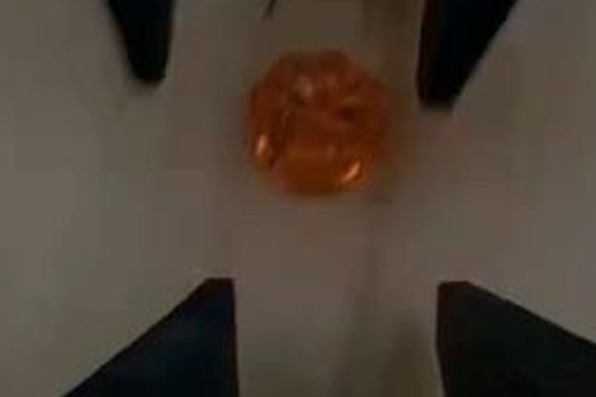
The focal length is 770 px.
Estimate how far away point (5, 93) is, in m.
0.128
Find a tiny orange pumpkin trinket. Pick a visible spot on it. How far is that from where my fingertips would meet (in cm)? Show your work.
Where the fingertips would meet: pixel (355, 323), depth ≈ 11.0 cm
Tiny orange pumpkin trinket: pixel (318, 102), depth ≈ 12.3 cm
Ahead = object depth - fingertip depth = 12.3 - 11.0 = 1.3 cm
Right of the fingertips ≈ -0.5 cm
Down from the fingertips ≈ -3.3 cm
Total distance = sqrt(ahead^2 + right^2 + down^2) = sqrt(1.3^2 + (-0.5)^2 + (-3.3)^2) = 3.6 cm
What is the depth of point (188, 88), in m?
0.131
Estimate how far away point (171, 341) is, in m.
0.083
